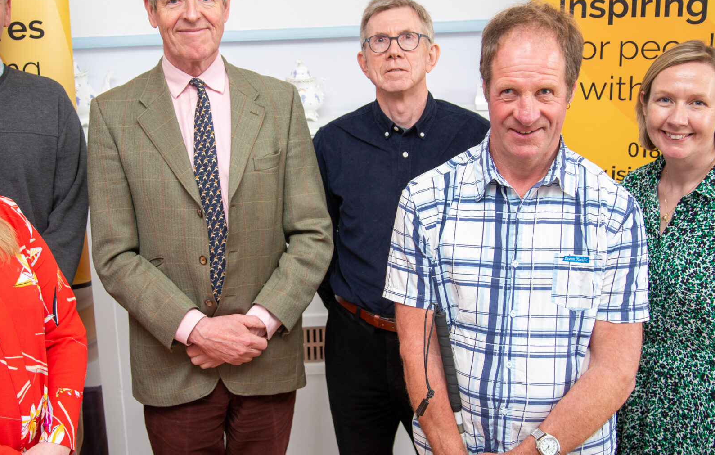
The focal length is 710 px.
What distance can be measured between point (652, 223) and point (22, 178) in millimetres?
1648

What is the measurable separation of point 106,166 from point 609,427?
132 cm

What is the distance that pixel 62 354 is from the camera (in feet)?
5.23

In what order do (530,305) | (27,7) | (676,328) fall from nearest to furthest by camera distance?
(530,305) < (676,328) < (27,7)

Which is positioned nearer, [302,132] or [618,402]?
[618,402]

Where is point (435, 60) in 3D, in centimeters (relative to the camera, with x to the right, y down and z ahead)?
(23, -50, 217)

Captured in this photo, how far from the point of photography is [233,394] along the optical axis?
6.11 ft

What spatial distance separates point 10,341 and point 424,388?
868mm

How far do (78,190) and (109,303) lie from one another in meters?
0.81

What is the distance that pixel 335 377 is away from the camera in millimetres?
2166

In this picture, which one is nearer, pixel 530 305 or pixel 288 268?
pixel 530 305

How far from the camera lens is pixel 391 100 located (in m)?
2.13

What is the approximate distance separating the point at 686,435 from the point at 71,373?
4.70 ft

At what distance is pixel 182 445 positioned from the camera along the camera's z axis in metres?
1.84

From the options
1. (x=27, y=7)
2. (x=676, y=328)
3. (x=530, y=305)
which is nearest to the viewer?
(x=530, y=305)

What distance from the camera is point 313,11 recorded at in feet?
9.13

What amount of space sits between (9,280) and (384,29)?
1.23 m

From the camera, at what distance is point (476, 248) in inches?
56.0

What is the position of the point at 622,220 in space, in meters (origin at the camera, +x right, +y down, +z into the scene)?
(0.51, -0.01, 1.42)

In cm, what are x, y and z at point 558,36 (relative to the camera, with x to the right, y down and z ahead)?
(38, -36, 140)

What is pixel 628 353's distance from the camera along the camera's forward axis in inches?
56.6

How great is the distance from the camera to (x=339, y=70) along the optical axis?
283cm

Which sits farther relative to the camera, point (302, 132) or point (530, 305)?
point (302, 132)
